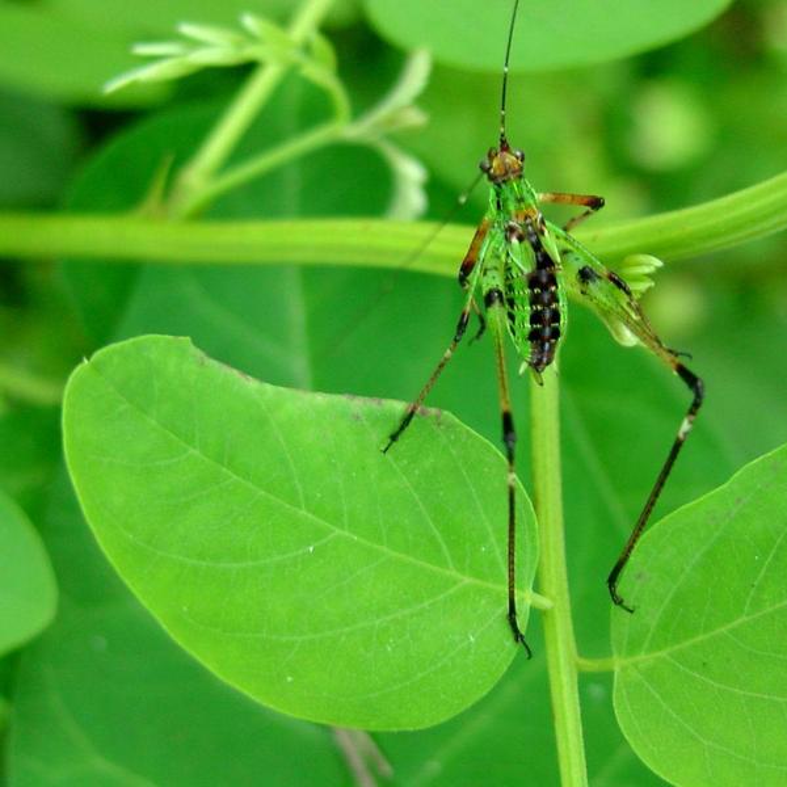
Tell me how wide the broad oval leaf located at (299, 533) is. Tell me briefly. Somewhere near 2.2 cm.
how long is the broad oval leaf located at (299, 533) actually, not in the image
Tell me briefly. It measures roughly 3.6 cm.
